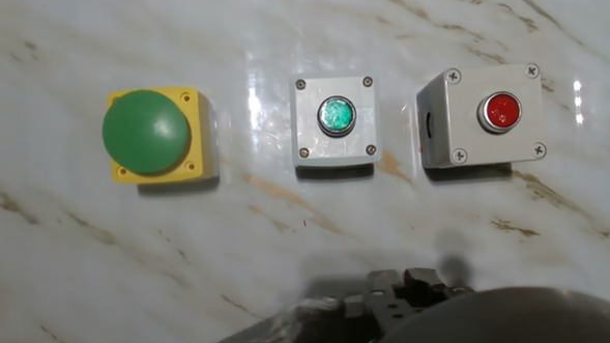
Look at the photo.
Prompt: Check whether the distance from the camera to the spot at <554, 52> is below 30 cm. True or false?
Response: false

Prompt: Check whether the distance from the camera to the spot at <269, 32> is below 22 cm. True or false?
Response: false

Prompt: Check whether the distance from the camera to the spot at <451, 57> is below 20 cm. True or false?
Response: false

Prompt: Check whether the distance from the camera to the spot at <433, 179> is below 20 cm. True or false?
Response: false

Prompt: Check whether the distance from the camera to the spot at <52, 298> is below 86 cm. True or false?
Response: true

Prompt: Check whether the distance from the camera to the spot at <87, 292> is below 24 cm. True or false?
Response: false

